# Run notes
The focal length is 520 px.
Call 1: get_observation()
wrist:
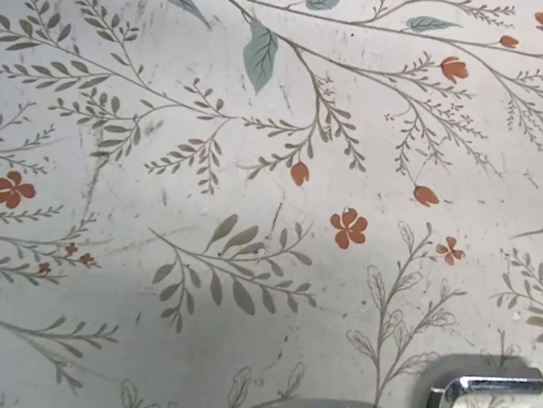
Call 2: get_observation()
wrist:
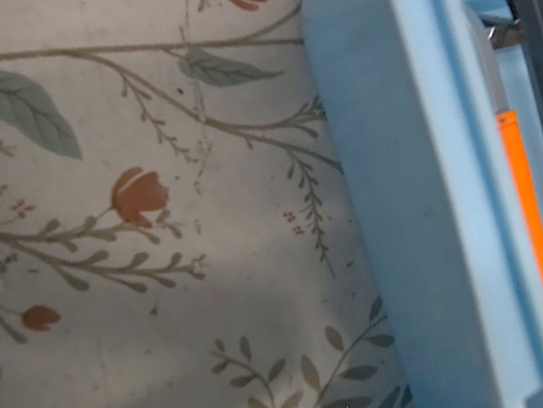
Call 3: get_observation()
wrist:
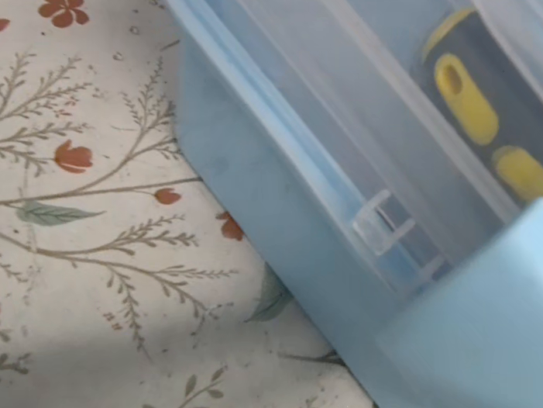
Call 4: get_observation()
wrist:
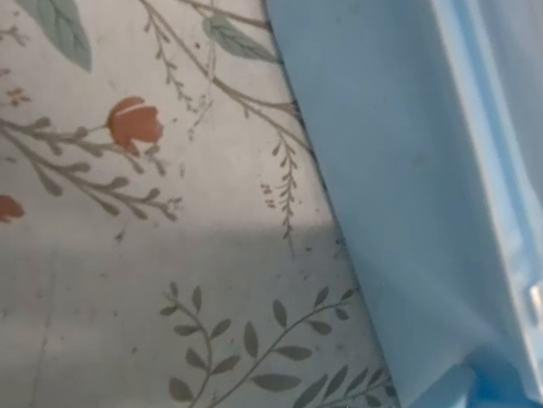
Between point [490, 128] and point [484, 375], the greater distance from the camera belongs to point [484, 375].
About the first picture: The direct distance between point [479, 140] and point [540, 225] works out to 2 inches.
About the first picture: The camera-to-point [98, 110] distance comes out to 9 inches.
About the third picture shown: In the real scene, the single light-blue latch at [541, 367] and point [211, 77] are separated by 4 inches, point to point.
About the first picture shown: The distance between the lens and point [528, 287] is 8 inches.
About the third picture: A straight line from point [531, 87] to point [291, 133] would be 2 inches long.
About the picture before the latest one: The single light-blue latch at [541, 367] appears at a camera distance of 3 inches.
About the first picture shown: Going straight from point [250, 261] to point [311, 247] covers 1 inch.
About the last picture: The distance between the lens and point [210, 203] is 5 inches.
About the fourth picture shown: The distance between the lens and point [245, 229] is 5 inches.
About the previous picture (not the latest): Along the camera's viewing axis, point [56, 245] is 7 inches out.
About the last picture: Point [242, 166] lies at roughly 5 inches from the camera.
